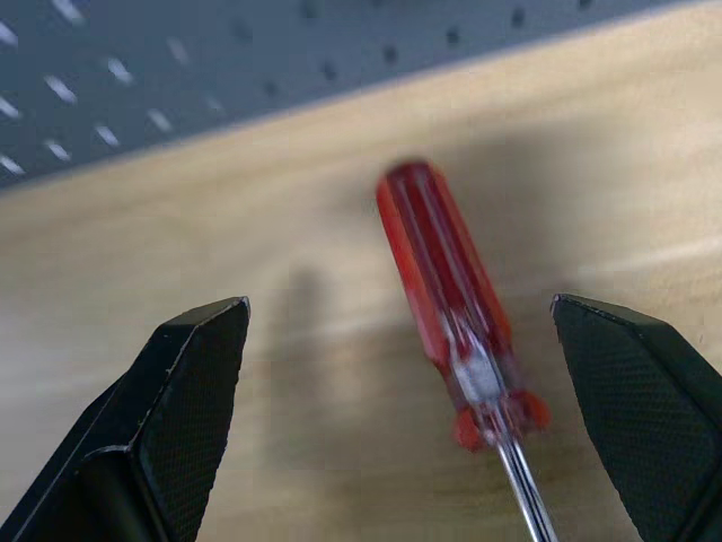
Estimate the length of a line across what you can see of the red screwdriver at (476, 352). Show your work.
True size ≈ 2.1 cm
Opposite edges: (438, 370), (512, 337)
Apparent size = √((512 − 438)² + (370 − 337)²) = 81 px
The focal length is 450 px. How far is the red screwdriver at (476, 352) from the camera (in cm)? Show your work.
Depth = focal length × true size ÷ apparent size = 450 × 2.1 ÷ 81 = 11.7 cm
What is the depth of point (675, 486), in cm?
6.3
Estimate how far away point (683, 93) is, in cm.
14.9
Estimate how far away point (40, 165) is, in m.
0.195
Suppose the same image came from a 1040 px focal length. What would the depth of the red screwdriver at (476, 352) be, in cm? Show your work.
Depth = focal length × true size ÷ apparent size = 1040 × 2.1 ÷ 81 = 27.0 cm
